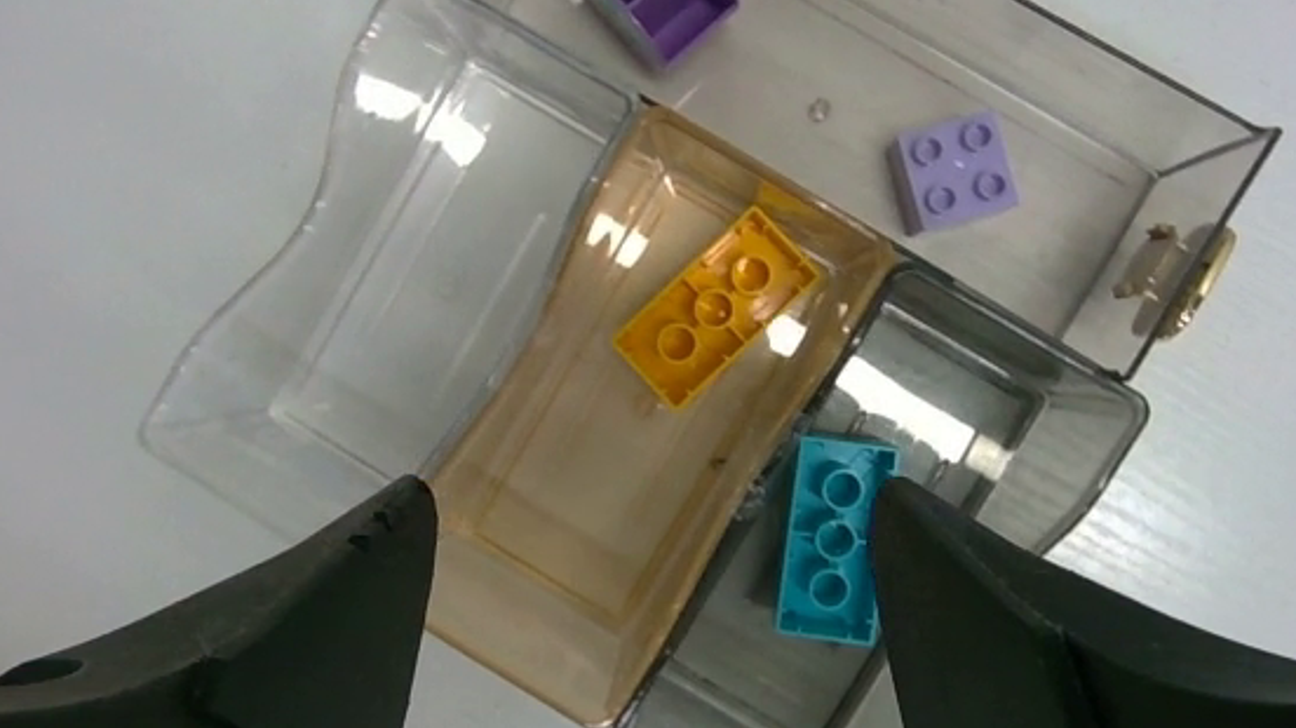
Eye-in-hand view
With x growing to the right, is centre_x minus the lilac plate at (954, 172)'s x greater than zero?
No
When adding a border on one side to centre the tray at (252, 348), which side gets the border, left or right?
Left
